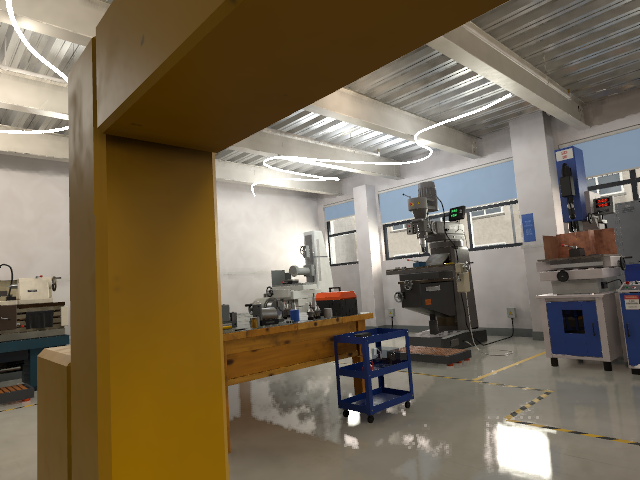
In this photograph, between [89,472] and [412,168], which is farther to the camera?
[412,168]

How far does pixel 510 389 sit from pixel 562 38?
11.463 ft

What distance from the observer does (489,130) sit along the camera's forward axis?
717.1cm

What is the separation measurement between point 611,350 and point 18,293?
6626 millimetres

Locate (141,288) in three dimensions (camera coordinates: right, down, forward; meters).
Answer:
(-0.080, 0.022, 0.196)

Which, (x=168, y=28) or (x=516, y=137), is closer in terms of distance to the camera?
(x=168, y=28)

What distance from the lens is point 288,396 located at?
413.2 centimetres

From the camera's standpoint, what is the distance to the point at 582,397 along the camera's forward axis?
136.63 inches

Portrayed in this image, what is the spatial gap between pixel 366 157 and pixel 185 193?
7.989 m

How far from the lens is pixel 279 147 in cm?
663.5

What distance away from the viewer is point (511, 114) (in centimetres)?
659.3

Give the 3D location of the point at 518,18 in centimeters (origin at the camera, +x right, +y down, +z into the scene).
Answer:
(187.0, -208.6, 412.5)

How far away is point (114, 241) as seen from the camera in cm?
19.1

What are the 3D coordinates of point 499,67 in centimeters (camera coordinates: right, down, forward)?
(184.2, -177.0, 449.5)

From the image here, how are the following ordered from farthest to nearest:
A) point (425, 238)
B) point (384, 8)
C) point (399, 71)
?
point (425, 238) → point (399, 71) → point (384, 8)

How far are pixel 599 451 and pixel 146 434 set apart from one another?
2988mm

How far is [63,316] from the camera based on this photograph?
5488 millimetres

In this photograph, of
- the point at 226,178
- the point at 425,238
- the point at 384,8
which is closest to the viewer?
the point at 384,8

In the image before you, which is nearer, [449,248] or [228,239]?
[449,248]

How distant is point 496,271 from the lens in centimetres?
720.1

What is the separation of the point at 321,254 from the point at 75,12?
19.192ft

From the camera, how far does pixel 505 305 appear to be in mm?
7081

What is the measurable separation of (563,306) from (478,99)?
9.499 feet
